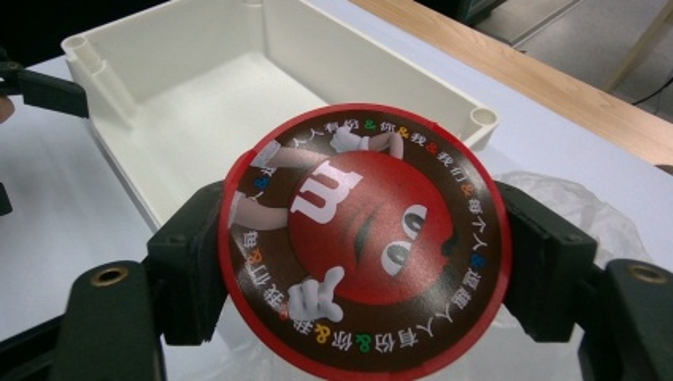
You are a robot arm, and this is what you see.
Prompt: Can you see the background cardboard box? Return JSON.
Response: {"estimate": false}

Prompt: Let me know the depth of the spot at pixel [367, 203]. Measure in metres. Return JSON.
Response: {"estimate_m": 0.080}

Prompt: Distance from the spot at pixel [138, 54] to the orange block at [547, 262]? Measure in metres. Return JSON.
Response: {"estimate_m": null}

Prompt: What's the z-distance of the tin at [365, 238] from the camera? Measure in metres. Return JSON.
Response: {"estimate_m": 0.077}

